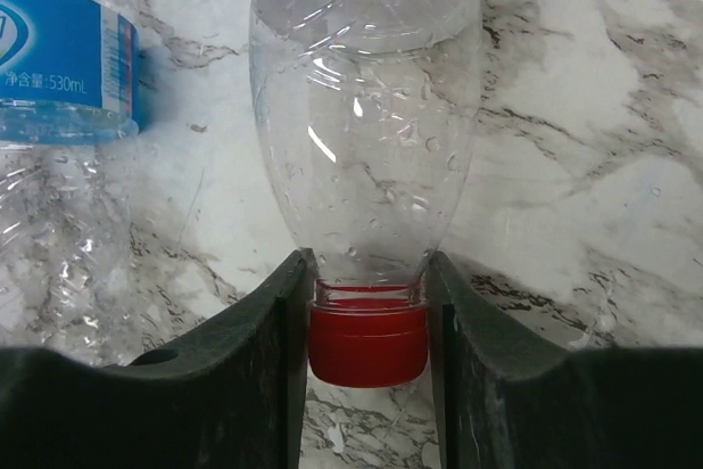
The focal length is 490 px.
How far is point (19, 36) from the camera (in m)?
0.156
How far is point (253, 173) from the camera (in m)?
0.186
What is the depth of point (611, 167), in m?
0.145
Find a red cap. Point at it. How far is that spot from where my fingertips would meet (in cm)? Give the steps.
Where the fingertips would meet: at (368, 260), depth ≈ 14.9 cm
Red cap: at (369, 343), depth ≈ 11.7 cm
Forward = object depth − fingertip depth = 11.7 − 14.9 = -3.2 cm
Right of the fingertips ≈ 0.1 cm
Down from the fingertips ≈ 1.6 cm
Straight-line distance = √(forward² + right² + down²) = √((-3.2)² + 0.1² + 1.6²) = 3.6 cm
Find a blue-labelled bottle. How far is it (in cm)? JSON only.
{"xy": [34, 31], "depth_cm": 15.7}
